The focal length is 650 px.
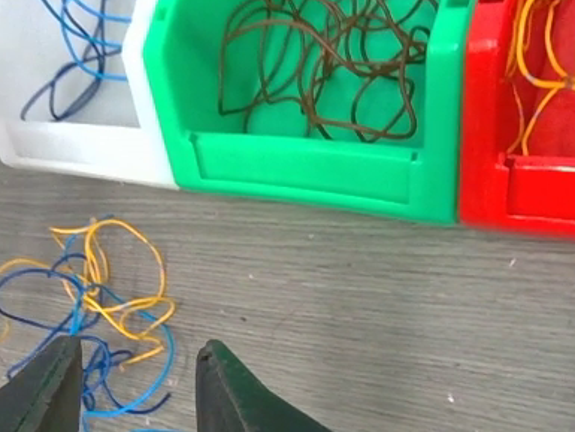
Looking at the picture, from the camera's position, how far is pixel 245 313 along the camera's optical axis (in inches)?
11.72

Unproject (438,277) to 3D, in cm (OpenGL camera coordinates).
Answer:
(5.8, -2.5, -27.2)

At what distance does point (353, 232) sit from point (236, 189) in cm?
5.4

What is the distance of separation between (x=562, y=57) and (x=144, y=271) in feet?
0.66

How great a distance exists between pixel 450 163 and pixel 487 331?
0.07 metres

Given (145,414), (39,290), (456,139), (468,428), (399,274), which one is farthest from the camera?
(39,290)

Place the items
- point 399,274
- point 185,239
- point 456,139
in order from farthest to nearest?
point 185,239 > point 399,274 > point 456,139

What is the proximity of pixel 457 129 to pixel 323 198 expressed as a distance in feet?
0.20

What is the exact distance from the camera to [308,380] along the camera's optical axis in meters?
0.28

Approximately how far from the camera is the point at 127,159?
0.30m

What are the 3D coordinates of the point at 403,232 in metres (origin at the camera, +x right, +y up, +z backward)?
(0.046, -0.007, -0.283)

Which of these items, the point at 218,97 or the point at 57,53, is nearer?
the point at 218,97

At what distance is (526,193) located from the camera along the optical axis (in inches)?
9.02

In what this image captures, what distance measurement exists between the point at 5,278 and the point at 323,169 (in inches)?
8.44

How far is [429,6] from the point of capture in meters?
0.30

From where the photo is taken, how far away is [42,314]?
1.127ft

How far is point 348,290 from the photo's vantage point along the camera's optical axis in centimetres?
28.3

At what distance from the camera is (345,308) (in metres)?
0.28

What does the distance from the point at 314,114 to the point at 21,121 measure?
153 mm

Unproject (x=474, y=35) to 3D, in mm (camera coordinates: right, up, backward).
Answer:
(53, 52, -211)

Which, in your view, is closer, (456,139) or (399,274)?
(456,139)

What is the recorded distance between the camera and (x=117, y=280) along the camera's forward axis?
33.1cm

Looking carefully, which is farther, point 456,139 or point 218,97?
point 218,97
